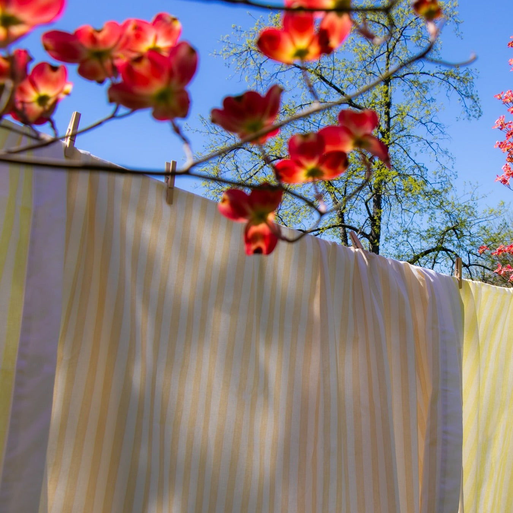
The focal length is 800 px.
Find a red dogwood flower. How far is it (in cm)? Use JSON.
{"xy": [157, 83], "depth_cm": 64.9}
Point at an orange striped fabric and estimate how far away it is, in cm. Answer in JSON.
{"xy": [244, 367], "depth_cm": 180.8}
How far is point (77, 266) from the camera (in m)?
1.509
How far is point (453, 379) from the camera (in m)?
2.375
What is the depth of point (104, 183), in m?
1.576
